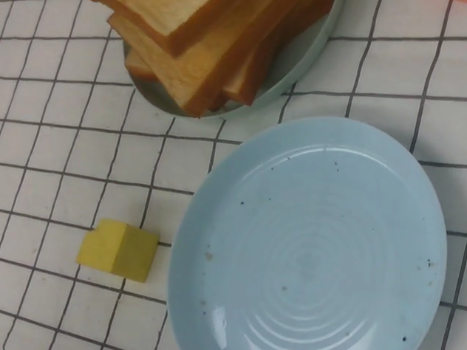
Prompt: How far does the yellow block at (119, 246) lie from the point of view of this shot? No need to be exact.
Response: Approx. 46 cm.

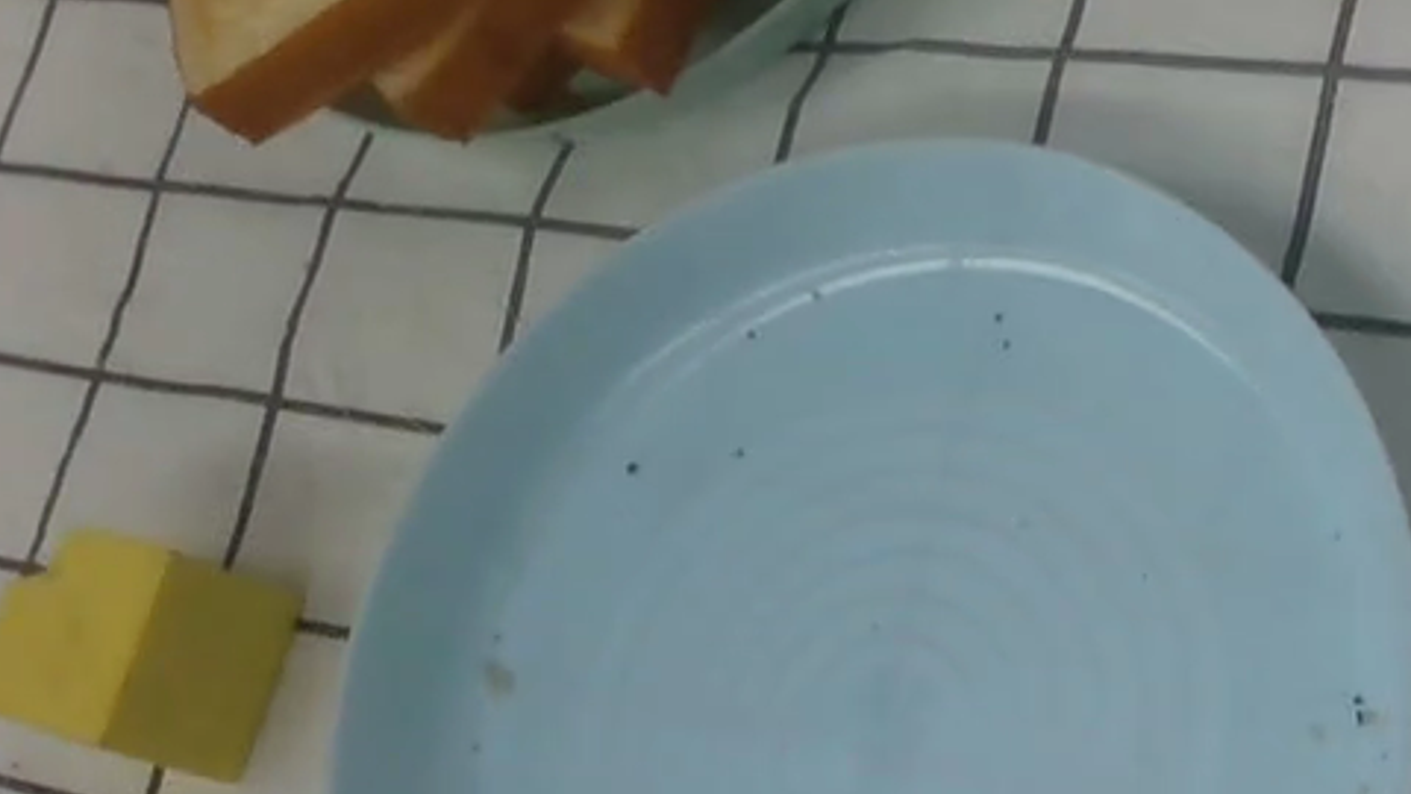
Prompt: How far does the yellow block at (130, 651) lie from the point of view of this shot? No need to be exact.
Response: Approx. 46 cm.

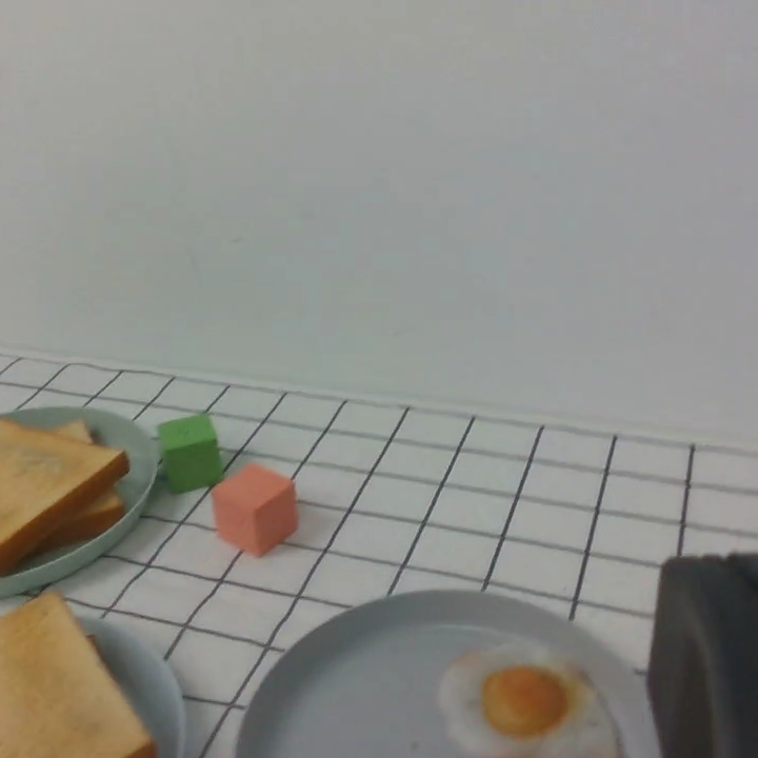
Prompt: How far does the pink cube at (254, 496) lie from the point of view of this shot? No need to be exact.
Response: Approx. 56 cm.

